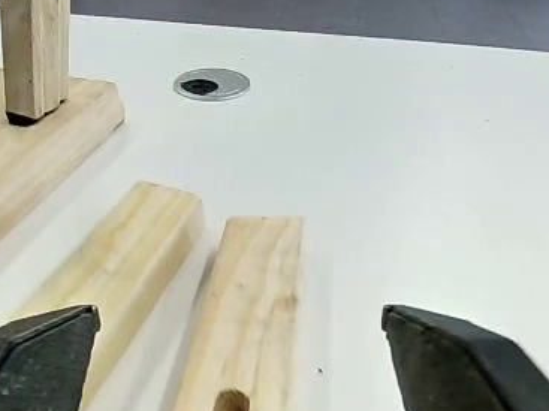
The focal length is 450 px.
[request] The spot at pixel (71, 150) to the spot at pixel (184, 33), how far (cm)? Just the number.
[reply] 23.3
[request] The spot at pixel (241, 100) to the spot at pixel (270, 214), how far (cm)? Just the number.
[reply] 13.2
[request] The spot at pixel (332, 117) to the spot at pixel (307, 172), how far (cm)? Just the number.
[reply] 7.2
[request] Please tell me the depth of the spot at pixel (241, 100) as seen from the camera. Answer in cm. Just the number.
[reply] 34.4
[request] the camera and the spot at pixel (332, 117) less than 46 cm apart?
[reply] Yes.
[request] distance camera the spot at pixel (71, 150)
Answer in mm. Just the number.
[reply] 255
